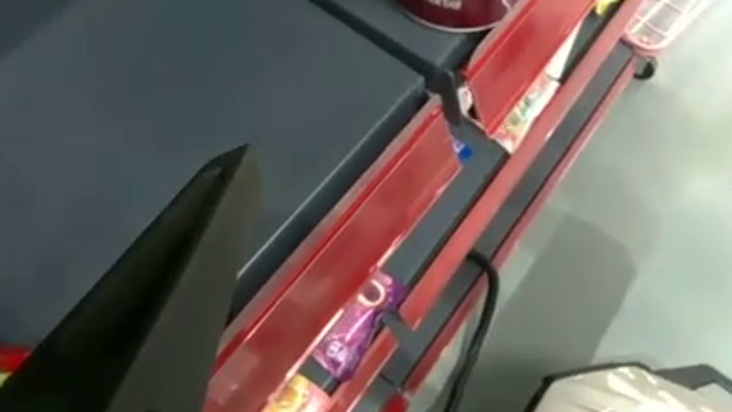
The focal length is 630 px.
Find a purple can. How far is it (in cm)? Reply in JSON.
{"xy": [346, 344], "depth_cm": 60.6}
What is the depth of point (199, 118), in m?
0.245
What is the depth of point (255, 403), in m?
0.236
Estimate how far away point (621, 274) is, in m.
1.251
